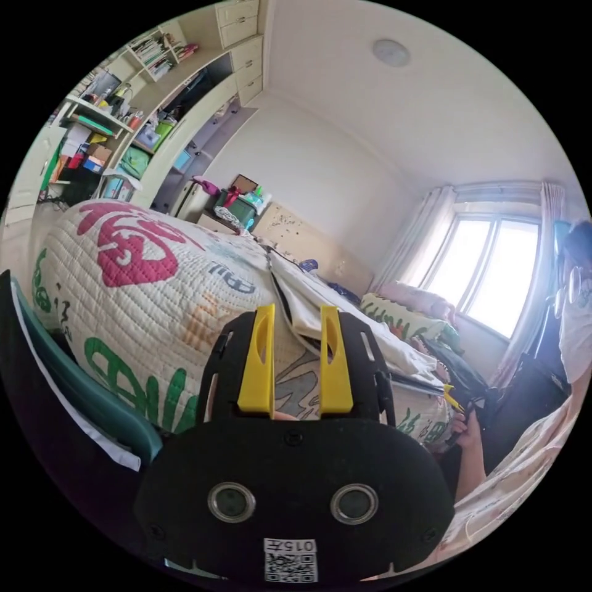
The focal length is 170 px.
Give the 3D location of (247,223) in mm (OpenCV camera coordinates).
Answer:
(-739, -1124, 2283)

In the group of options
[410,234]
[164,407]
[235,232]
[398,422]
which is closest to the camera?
[164,407]

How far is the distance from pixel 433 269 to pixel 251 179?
3.557 metres

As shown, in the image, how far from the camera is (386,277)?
290.5cm

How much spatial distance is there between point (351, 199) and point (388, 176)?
115.0 centimetres

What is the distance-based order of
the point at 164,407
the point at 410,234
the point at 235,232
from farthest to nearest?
the point at 410,234, the point at 235,232, the point at 164,407

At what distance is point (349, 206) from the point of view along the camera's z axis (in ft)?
9.744

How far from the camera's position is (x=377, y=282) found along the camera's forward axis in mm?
3097

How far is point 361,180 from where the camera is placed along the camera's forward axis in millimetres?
2827

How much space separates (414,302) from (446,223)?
2149 millimetres

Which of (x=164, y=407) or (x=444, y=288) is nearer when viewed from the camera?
(x=164, y=407)

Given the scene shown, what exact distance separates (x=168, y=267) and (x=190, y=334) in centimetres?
10.3

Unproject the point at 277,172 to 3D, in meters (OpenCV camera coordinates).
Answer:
(-0.382, -2.310, 2.600)

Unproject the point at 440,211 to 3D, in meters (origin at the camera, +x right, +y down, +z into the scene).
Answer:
(2.494, -1.588, 2.197)

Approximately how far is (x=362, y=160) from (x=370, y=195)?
0.795m

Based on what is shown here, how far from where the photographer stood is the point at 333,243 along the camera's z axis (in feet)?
10.257

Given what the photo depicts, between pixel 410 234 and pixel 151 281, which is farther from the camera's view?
pixel 410 234

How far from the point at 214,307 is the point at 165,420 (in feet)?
0.526

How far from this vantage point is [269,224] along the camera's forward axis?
2.793 metres

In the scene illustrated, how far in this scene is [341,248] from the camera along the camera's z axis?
125.18 inches

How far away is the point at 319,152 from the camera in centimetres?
256.1

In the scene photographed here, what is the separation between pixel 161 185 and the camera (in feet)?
6.700

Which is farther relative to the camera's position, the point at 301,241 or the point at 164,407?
the point at 301,241
